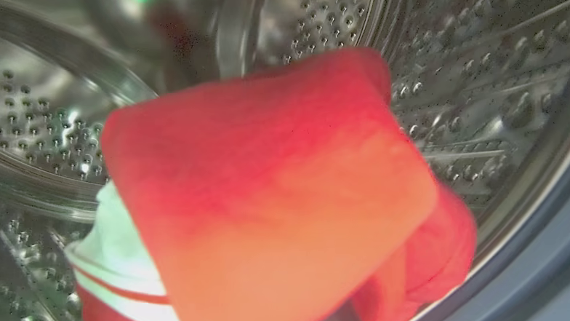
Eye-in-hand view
> Could you estimate how far the surface at (539, 269) is from the camera?
A) 17.6 cm
B) 9.4 cm
A
> Check whether the surface at (531, 282) lies at a greater depth than the surface at (270, 8).
A) Yes
B) No
B
> If I'm looking through this camera, how far away is the surface at (527, 301)?
A) 45.9 cm
B) 17.4 cm
C) 28.3 cm
B
> How much greater is the camera distance to the surface at (241, 46) than to the surface at (560, 233)?
A) 7.2 cm
B) 10.6 cm
C) 15.6 cm
D) 23.1 cm
D
> Depth reading at the surface at (484, 276)?
A) 20.0 cm
B) 12.2 cm
A
